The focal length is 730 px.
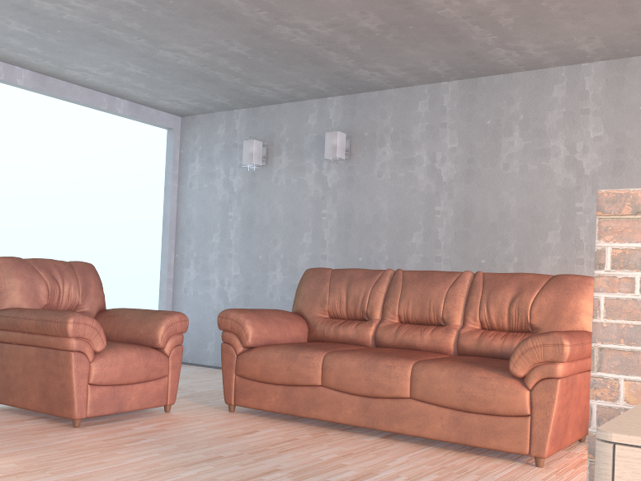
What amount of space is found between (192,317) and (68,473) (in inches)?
164

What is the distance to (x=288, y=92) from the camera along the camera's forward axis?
6318 millimetres

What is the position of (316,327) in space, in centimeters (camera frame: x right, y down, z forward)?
(-3, 60, 497)

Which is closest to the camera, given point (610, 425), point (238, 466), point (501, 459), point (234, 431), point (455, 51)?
point (610, 425)

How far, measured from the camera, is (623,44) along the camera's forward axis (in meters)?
4.89

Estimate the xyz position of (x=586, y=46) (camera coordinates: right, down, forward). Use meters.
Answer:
(1.74, -1.26, 4.94)

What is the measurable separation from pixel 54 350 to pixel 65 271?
88cm

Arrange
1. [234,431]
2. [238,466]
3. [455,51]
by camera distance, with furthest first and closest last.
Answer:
1. [455,51]
2. [234,431]
3. [238,466]

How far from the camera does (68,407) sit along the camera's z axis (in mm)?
3830

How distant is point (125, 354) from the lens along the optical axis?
4104 mm

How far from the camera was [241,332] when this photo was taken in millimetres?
4535

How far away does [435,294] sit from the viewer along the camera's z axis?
464 centimetres

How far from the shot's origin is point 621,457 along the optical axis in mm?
1139

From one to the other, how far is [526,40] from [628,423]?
4041mm

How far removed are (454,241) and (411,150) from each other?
0.83m

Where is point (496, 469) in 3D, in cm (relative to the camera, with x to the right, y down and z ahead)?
(83, 108, 346)

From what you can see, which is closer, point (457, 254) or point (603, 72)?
point (603, 72)

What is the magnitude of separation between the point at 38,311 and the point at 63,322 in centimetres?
26

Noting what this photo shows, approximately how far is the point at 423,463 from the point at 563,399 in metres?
0.74

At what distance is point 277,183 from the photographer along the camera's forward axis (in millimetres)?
6657

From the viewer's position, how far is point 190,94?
21.2 ft

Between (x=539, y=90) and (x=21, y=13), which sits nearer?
(x=21, y=13)

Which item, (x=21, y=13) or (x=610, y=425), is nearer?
(x=610, y=425)
